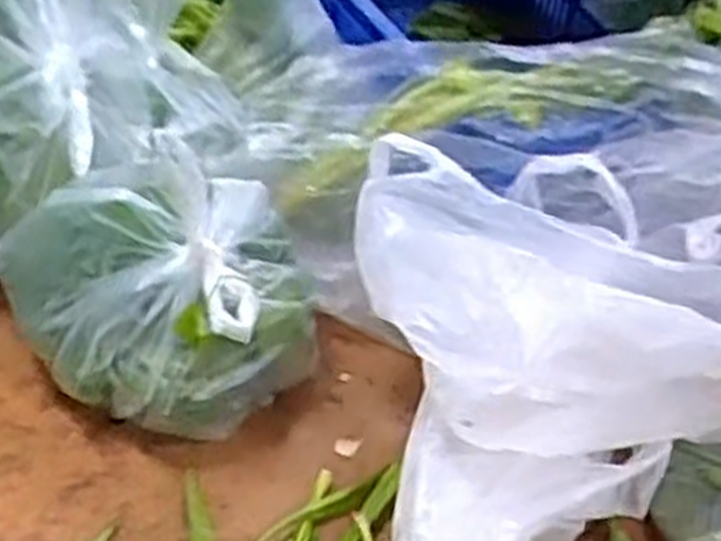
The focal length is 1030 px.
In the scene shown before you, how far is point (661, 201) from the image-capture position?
2.668 ft

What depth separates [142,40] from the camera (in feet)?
3.003

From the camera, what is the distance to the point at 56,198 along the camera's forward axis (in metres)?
0.757

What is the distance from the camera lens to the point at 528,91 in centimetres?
88.1

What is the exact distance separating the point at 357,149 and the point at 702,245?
0.930 ft

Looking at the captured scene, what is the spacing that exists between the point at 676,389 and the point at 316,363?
0.290m

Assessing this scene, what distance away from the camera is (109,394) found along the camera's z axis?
0.760 metres

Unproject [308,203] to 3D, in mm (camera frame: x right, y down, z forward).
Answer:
(-43, -54, 854)

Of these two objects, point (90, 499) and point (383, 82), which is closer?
point (90, 499)

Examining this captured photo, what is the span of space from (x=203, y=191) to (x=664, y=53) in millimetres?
405

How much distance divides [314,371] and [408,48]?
0.301 metres

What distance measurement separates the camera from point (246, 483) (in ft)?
2.493

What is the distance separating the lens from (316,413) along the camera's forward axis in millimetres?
828

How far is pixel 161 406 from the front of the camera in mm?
737

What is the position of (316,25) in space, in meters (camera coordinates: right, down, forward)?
(-0.041, -0.230, 0.990)

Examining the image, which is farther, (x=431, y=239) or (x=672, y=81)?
(x=672, y=81)

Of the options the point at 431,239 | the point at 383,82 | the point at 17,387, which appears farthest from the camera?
the point at 383,82

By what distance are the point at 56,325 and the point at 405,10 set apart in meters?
0.990

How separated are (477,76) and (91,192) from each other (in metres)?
0.338

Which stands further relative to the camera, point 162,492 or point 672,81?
point 672,81

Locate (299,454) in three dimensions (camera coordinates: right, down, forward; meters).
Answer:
(-0.048, 0.142, 0.789)

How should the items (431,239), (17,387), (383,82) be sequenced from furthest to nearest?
(383,82) > (17,387) > (431,239)

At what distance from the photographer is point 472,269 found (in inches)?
25.13
